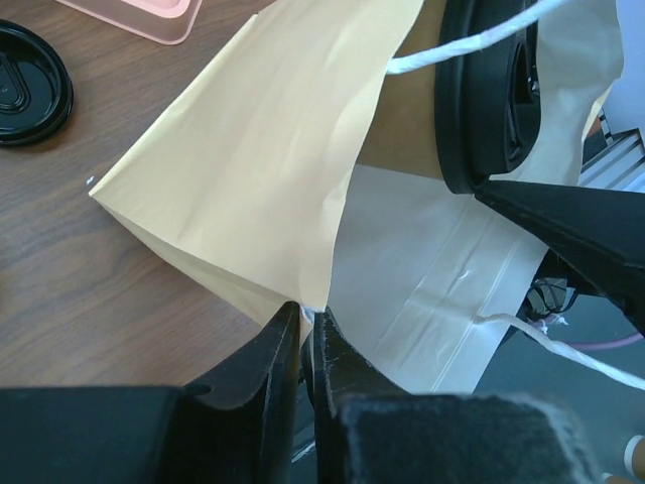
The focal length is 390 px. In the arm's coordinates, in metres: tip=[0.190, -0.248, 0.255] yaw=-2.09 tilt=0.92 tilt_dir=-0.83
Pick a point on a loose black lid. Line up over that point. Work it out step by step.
Loose black lid: pixel (25, 81)
Spot straight below the gripper: (222, 275)
Error right in the picture ≈ -0.152 m
Error up in the picture ≈ 0.153 m
Picture right, in the arm's axes = (cos(yaw), sin(yaw)) = (cos(-2.09), sin(-2.09)) = (-0.496, -0.868)
Picture up, in the arm's axes = (-sin(yaw), cos(yaw)) = (0.868, -0.496)
Move = error right · picture right + error up · picture up = -0.152 · (-0.496, -0.868) + 0.153 · (0.868, -0.496) = (0.208, 0.056) m
New position = tip + move = (0.190, -0.248) + (0.208, 0.056) = (0.398, -0.192) m
Length of the move = √(0.208² + 0.056²) = 0.215 m
Lined up before moving (within 0.02 m)? 0.215 ≥ 0.02, so no
